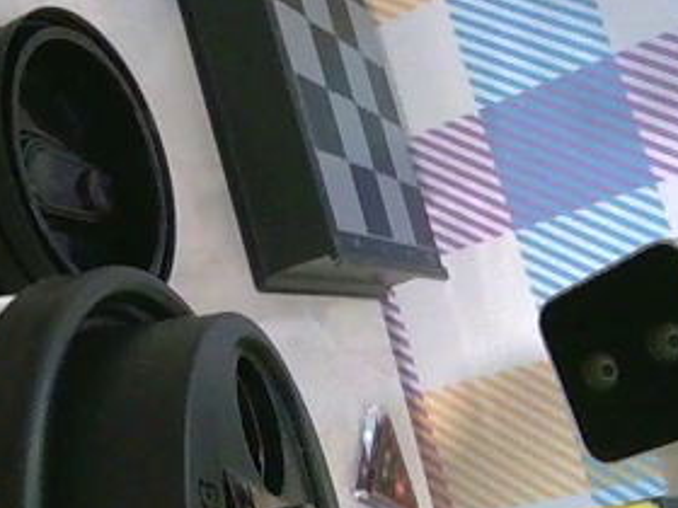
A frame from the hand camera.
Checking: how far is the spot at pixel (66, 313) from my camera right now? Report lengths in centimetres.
10.1 centimetres
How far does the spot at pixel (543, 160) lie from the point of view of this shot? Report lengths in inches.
26.4 inches
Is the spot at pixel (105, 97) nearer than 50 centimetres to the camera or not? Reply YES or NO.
YES
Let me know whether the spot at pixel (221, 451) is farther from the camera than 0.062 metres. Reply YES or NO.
YES
